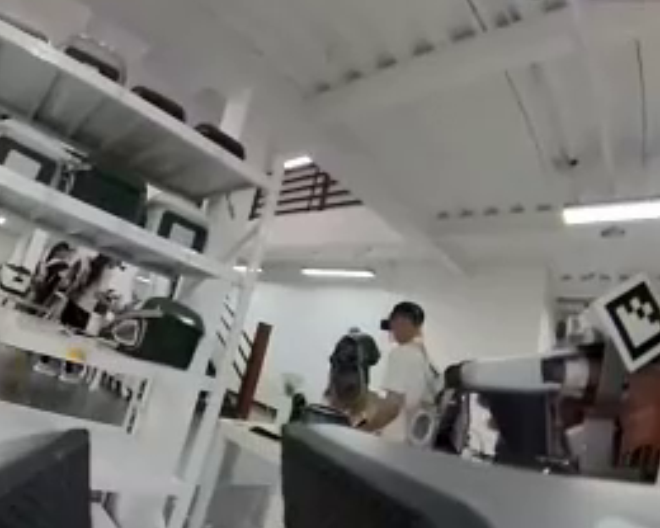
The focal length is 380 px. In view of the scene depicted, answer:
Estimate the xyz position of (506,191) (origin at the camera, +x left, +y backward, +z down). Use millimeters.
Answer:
(-1511, -3315, -587)

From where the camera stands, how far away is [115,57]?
1.181 m

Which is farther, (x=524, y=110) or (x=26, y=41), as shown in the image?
(x=524, y=110)

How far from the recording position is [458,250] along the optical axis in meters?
4.561

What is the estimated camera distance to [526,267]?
14.996ft

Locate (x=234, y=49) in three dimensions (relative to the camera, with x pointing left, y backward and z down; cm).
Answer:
(49.3, -203.4, -127.9)

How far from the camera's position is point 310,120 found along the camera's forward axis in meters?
2.507

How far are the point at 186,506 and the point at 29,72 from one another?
1.683 meters

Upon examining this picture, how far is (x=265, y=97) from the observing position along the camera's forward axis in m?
2.291

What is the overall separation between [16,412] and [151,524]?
84.7 centimetres

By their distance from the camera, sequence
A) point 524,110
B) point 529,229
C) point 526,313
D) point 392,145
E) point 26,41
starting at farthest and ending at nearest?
point 526,313 > point 529,229 > point 392,145 > point 524,110 > point 26,41

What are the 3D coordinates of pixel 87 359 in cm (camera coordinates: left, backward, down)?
(69.5, -95.4, 29.9)

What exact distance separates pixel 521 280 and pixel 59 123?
15.573 feet

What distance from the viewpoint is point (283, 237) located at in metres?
5.416

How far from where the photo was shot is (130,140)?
52.61 inches

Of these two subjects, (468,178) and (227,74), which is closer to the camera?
(227,74)

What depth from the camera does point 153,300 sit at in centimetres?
126.7

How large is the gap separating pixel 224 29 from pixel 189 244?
4.580 feet

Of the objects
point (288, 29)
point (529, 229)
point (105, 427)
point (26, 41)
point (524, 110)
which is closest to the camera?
point (26, 41)

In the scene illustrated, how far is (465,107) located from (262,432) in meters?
2.271

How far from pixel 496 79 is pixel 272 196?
1536 millimetres

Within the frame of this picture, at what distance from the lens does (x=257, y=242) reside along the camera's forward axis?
1520 millimetres

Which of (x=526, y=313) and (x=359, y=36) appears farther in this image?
(x=526, y=313)
